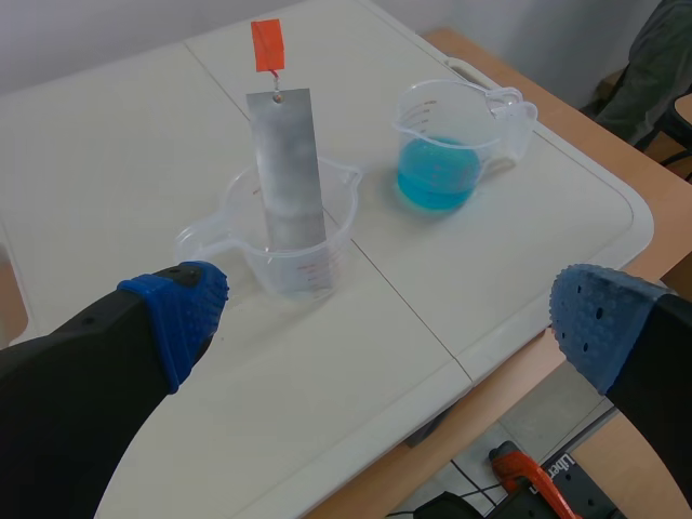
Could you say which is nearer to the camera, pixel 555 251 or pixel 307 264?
pixel 307 264

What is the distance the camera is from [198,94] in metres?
0.48

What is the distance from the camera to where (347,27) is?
0.57 m

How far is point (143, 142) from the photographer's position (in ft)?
1.44

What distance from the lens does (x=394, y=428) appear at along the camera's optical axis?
0.29m

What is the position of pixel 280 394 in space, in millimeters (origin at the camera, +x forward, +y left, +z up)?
(304, 50, -90)

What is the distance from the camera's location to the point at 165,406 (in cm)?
29.5

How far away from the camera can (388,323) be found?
13.22 inches

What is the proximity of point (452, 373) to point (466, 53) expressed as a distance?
0.88 meters

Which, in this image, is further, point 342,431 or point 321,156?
point 321,156

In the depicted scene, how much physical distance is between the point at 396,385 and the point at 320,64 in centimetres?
40.6

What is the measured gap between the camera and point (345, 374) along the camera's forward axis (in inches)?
12.34

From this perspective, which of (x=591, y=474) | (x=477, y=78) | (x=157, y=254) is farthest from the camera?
(x=477, y=78)

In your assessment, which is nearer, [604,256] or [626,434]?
[604,256]

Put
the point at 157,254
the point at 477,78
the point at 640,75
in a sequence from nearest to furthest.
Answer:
the point at 157,254
the point at 477,78
the point at 640,75

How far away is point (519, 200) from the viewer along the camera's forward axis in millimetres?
411

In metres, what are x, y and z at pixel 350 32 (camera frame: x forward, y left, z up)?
(0.565, -0.001, 0.315)

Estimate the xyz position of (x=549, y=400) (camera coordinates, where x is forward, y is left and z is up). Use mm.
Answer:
(1142, -541, -359)

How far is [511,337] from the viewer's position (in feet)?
1.09

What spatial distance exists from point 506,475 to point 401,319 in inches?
11.51

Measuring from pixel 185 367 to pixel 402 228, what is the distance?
0.31 m

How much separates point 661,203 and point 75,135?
33.56 inches

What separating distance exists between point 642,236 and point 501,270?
147 mm
